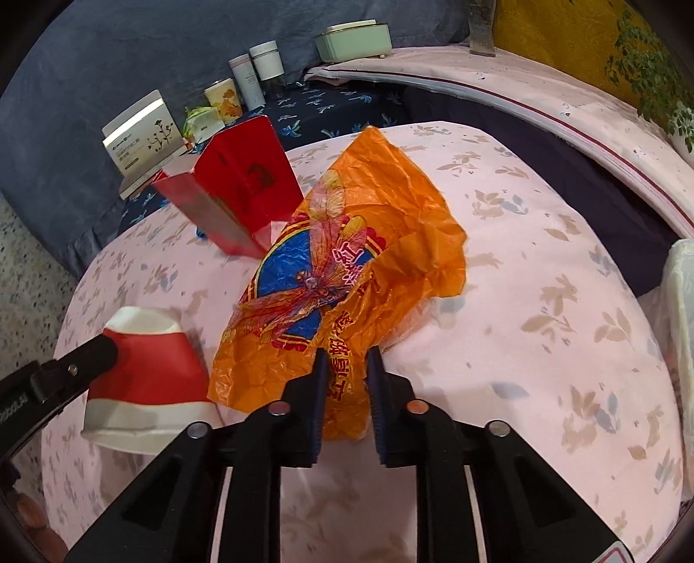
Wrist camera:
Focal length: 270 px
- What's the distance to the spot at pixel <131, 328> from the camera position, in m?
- Roughly 0.12 m
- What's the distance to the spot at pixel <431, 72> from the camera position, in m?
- Roughly 0.33 m
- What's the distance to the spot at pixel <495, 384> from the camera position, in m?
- Roughly 0.11 m
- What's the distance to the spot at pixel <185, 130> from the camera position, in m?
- Roughly 0.58 m
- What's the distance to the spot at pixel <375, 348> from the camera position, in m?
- Roughly 0.11 m
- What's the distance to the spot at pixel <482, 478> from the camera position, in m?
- Roughly 0.05 m
